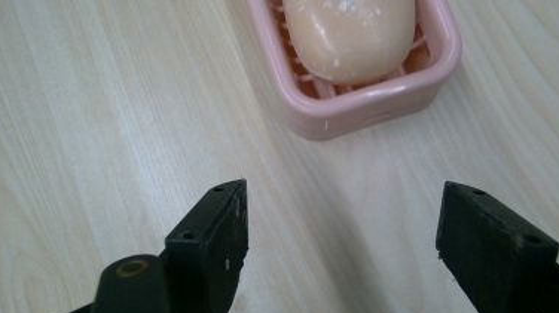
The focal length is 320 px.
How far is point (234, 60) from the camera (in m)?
0.175
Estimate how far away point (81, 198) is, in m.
0.165
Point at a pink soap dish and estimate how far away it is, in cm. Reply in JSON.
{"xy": [329, 110], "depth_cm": 13.6}
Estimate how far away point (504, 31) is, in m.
0.178
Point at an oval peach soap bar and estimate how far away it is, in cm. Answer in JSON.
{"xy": [350, 33], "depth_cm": 13.1}
